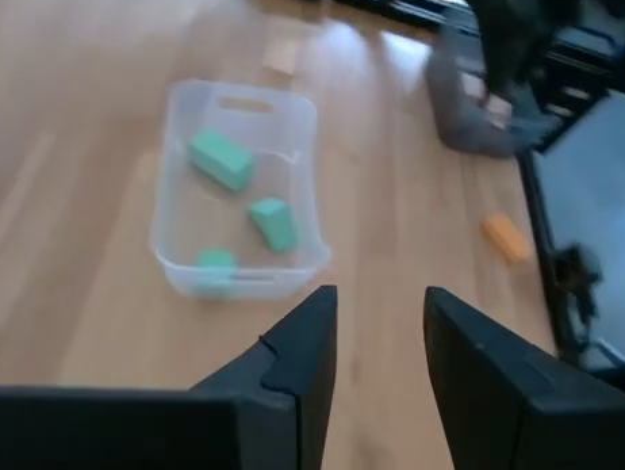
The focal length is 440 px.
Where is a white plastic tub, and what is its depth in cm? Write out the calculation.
Location: (264, 118)
Opposite edges: (160, 189), (314, 189)
Size in pixels = 314 − 160 = 154 px
Actual size ≈ 16.2 cm
Distance from the camera = focal length × actual size / size in pixels = 440 × 16.2 / 154 = 46.3 cm
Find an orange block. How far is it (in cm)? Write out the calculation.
Location: (498, 228)
Opposite edges: (489, 218), (525, 258)
Size in pixels = √((525 − 489)² + (258 − 218)²) = 54 px
Actual size ≈ 6.4 cm
Distance from the camera = focal length × actual size / size in pixels = 440 × 6.4 / 54 = 52.1 cm
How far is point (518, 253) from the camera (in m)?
0.526
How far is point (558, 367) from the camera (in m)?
0.066
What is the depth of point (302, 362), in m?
0.067
